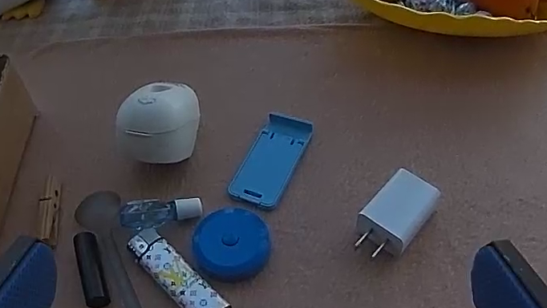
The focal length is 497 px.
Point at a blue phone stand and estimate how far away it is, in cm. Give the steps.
Pixel: (270, 161)
Edge pixels: (249, 149), (294, 172)
Apparent size = sqrt((294 - 249)^2 + (172 - 149)^2) = 51 px
Physical size ≈ 3.8 cm
Distance = focal length * physical size / apparent size = 497 * 3.8 / 51 = 37.0 cm
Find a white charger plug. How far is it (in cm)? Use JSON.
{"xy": [397, 212], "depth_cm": 29.5}
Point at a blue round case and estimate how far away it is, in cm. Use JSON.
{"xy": [233, 246], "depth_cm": 30.1}
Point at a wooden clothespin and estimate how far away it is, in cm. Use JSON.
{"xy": [50, 212], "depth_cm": 33.0}
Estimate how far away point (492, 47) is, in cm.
42.9
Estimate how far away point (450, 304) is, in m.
0.270
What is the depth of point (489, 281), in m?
0.098
